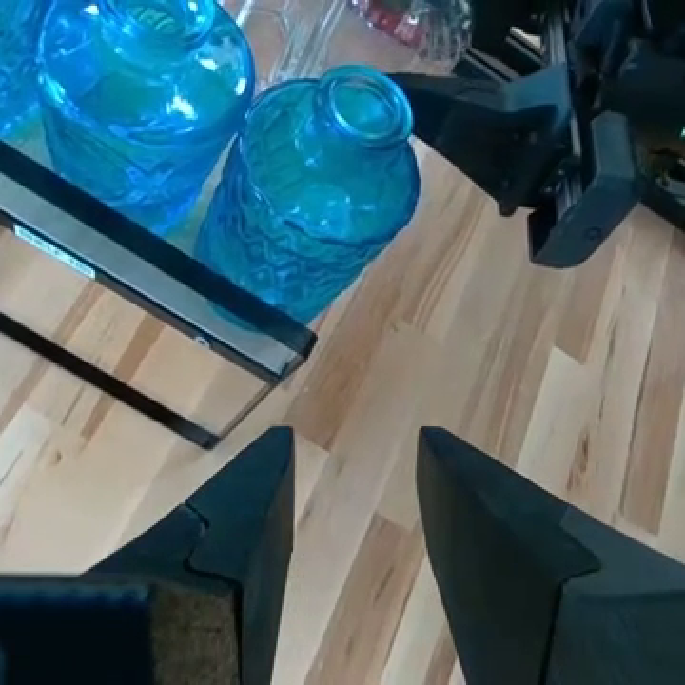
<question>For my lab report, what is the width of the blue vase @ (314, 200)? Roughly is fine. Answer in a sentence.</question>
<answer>Edge to edge, the blue vase @ (314, 200) spans 2 inches.</answer>
